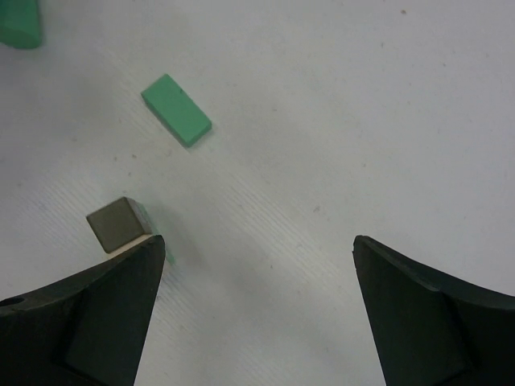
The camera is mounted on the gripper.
**To pick up the green block seen at (165, 98), how wide is it across in centimetres? A rough figure will do.**
Around 3 cm across.

**What's the camera depth reading for the small grey-topped block seen at (118, 223) in centimetres? A rough figure will do.**
Its depth is about 21 cm.

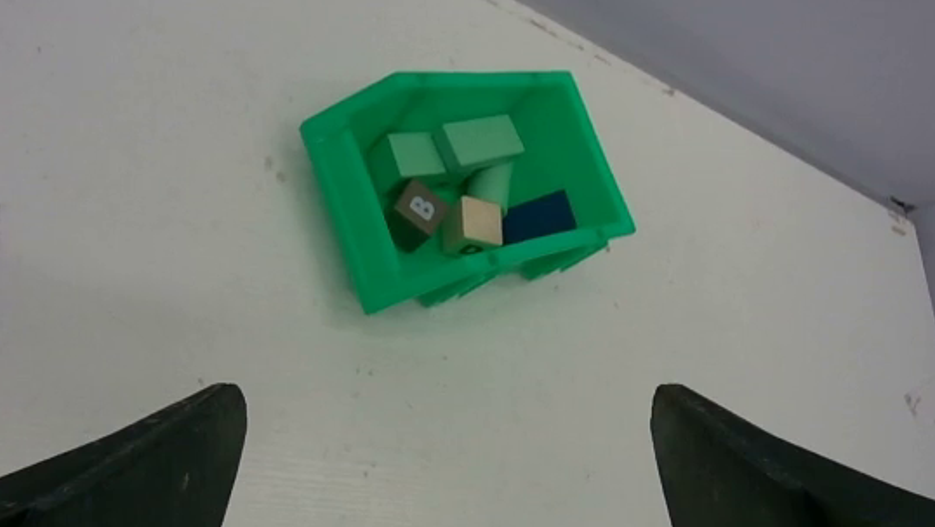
**To pick up the bright green plastic bin, how wide is it across in centimetres? A rough figure will do.**
Around 12 cm across.

**What's the camera depth reading for the bright green plastic bin in centimetres? A rough figure will do.**
Its depth is about 46 cm.

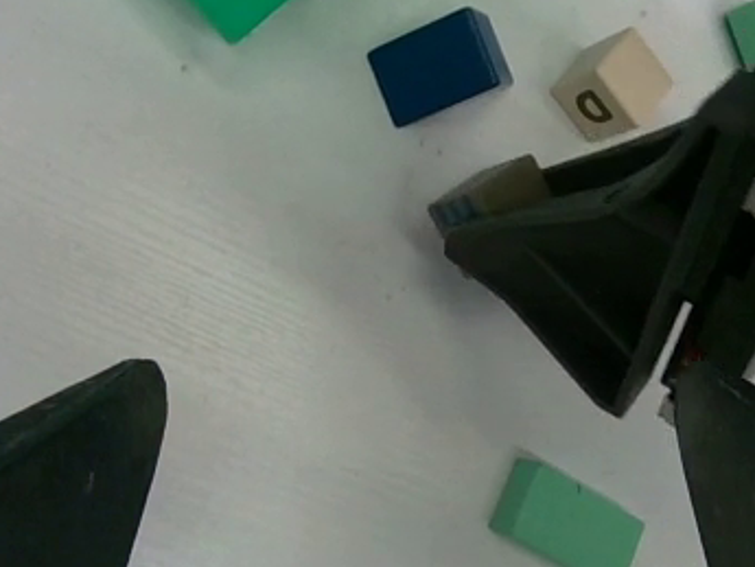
**To pick up the dark blue block seen at (440, 64), how wide is it across in centimetres? A rough figure will do.**
Around 3 cm across.

**What's the camera depth reading for the green block seen at (548, 513) in centimetres? A rough figure will do.**
Its depth is about 31 cm.

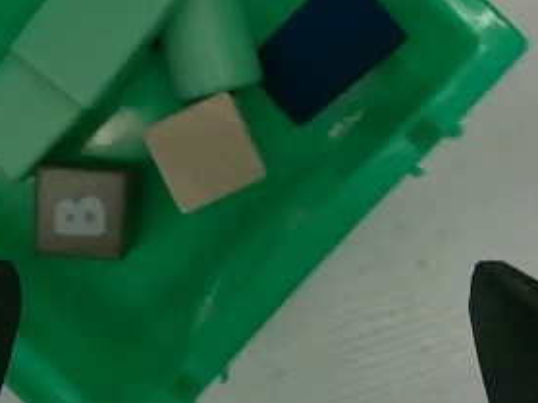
**To pick up the beige cube seen at (209, 159), how wide is it across in centimetres? A rough figure will do.**
Around 3 cm across.

**What's the camera depth reading for the bright green plastic bin in centimetres? A rough figure will do.**
Its depth is about 26 cm.

